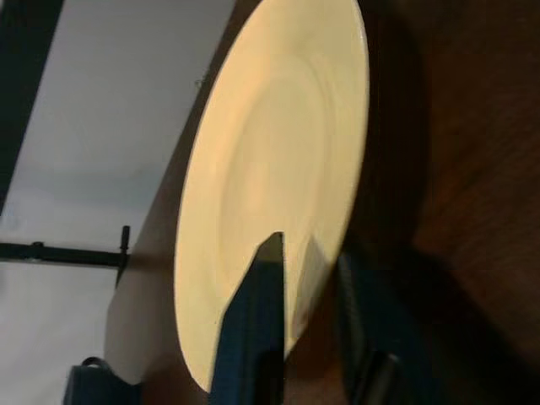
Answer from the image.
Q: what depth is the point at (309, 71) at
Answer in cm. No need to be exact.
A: 16 centimetres
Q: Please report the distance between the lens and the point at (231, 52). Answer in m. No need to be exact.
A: 0.22 metres
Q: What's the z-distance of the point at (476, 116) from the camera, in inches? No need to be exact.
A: 4 inches
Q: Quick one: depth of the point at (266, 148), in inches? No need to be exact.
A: 9 inches
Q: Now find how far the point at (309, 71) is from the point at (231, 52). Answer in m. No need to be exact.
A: 0.08 metres
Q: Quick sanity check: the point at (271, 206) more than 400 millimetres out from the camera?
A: no
